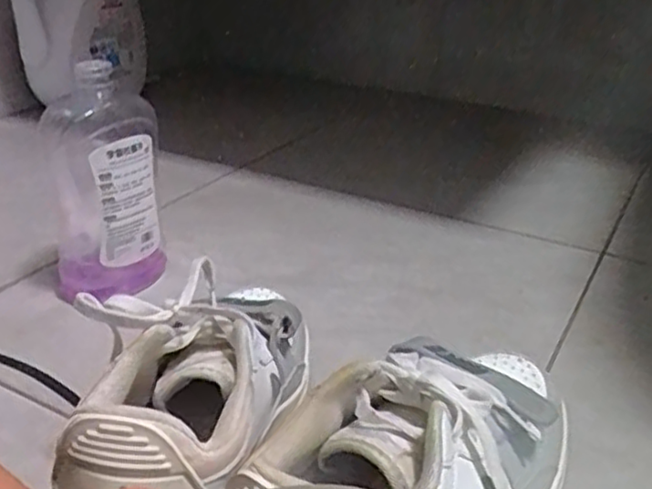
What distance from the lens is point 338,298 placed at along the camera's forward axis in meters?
0.564

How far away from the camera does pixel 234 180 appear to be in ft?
2.533

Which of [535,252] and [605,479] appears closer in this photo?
[605,479]

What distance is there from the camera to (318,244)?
0.646 metres

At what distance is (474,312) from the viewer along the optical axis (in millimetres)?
554

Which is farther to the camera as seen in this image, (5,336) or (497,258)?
(497,258)

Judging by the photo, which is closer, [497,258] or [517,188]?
[497,258]

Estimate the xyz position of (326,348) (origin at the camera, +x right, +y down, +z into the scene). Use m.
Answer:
(0.001, 0.075, 0.507)

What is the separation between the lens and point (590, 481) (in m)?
0.385

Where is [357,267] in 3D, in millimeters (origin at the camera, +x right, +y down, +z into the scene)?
(28, 20, 606)

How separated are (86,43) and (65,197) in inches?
18.91

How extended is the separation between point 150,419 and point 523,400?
0.175 m

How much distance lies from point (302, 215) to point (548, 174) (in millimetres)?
288

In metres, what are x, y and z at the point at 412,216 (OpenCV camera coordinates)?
(0.088, -0.028, 0.710)

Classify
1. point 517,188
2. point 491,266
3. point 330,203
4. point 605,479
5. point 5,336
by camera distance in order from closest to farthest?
point 605,479
point 5,336
point 491,266
point 330,203
point 517,188

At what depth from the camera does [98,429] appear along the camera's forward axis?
260mm

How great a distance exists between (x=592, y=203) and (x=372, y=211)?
21.9 centimetres

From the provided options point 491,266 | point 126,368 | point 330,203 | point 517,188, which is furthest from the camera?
point 517,188

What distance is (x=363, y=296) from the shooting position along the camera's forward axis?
0.567m

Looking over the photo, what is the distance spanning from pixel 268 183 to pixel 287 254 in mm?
167

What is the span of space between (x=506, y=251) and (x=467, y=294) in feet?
0.273

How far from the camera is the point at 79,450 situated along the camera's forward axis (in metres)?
0.266

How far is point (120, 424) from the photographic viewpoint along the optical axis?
258mm
